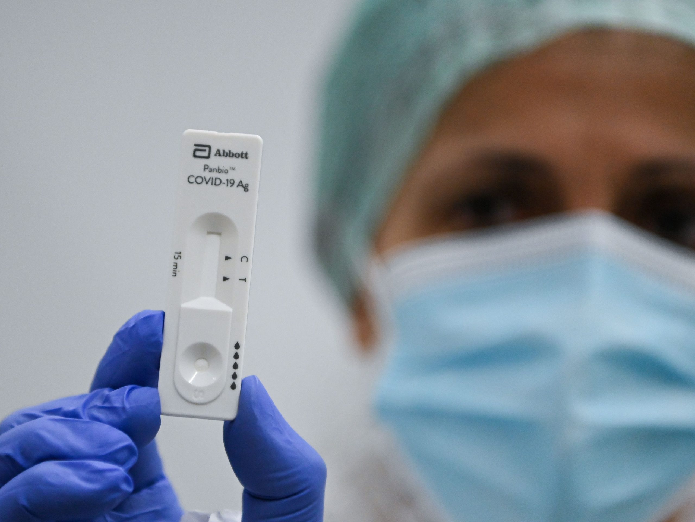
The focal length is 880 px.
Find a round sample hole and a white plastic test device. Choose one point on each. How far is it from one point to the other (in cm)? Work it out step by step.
Round sample hole: pixel (201, 364), depth ≈ 21.8 cm
White plastic test device: pixel (210, 274), depth ≈ 22.0 cm
Difference in the image plane ≈ 2.2 cm
Depth difference = 22.0 - 21.8 = 0.2 cm
Distance = sqrt(difference in the image plane^2 + depth difference^2) = sqrt(2.2^2 + 0.2^2) = 2.2 cm
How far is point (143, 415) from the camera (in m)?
0.222
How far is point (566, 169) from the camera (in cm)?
26.2
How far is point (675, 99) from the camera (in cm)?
26.6
